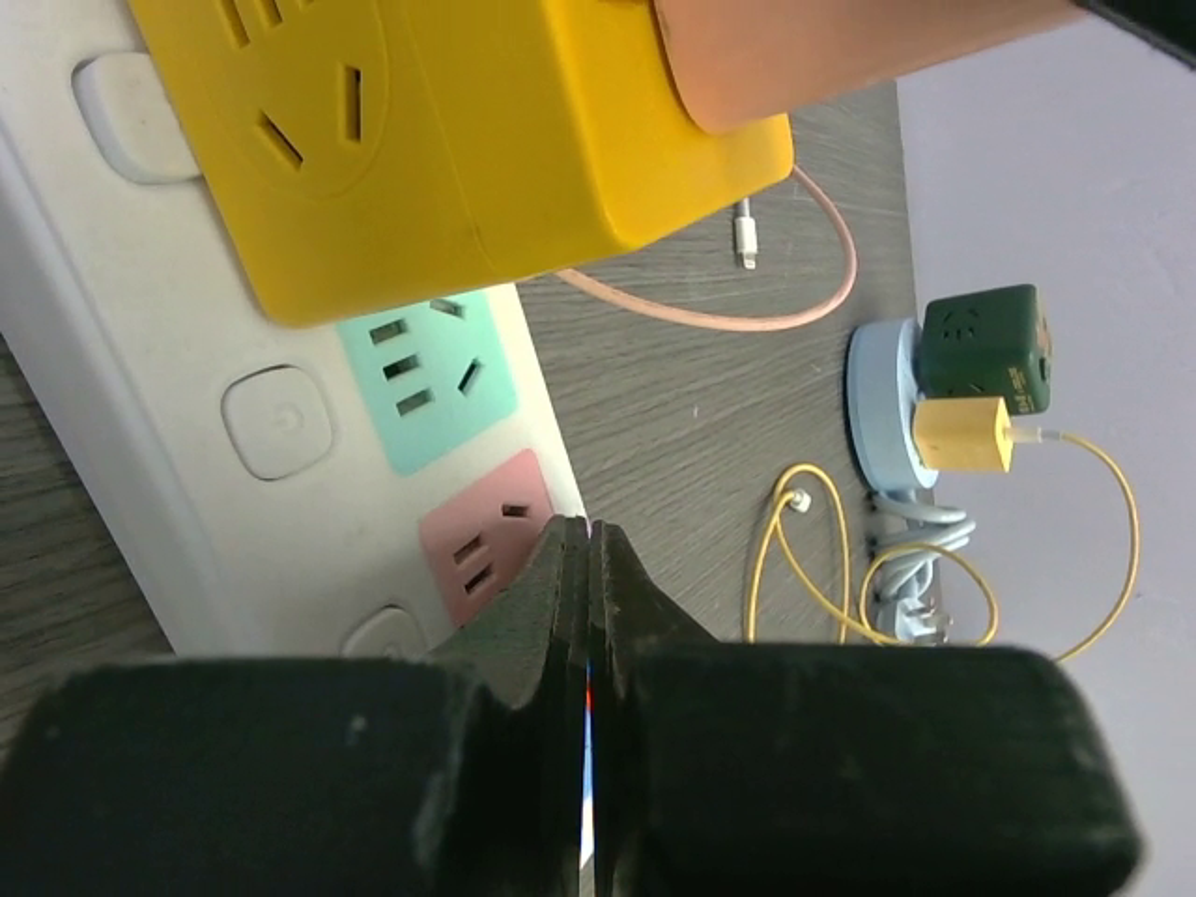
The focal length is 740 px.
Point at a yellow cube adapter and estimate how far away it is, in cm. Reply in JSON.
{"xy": [400, 150], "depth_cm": 8.0}
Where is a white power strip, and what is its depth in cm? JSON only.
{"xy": [268, 542], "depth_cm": 10.3}
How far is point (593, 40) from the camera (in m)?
0.07
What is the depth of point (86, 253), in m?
0.09
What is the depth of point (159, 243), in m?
0.09
